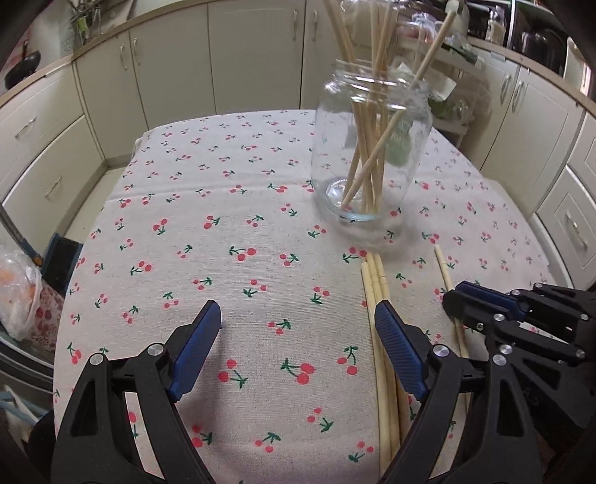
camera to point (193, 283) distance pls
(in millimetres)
Roughly 141 millimetres
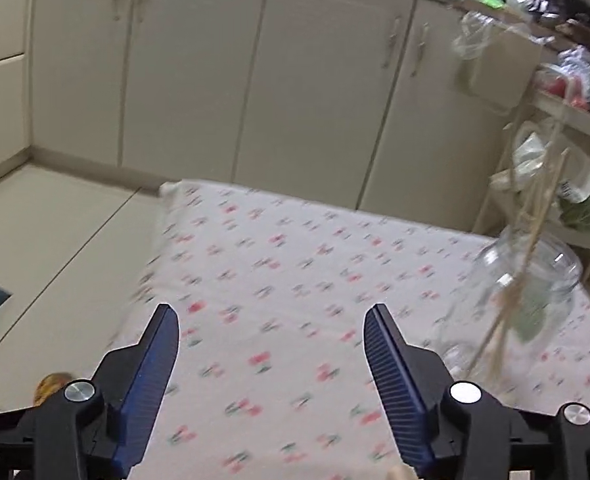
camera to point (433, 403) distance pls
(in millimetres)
Roughly 79 millimetres
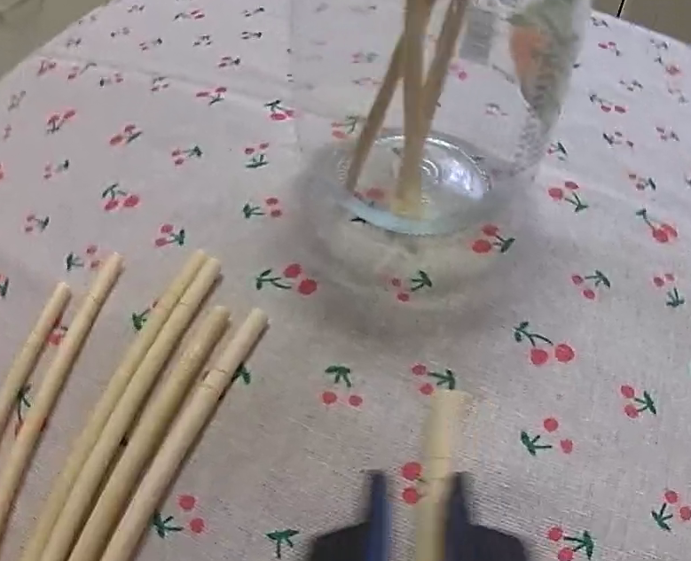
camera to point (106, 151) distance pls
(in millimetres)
Roughly 214 millimetres
